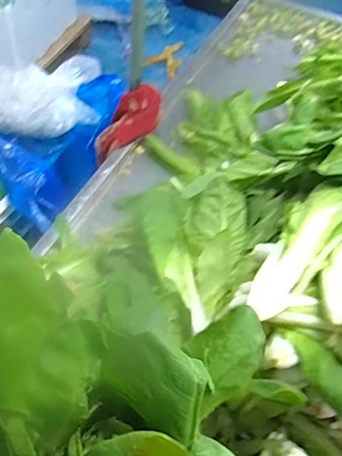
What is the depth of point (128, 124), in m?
0.74
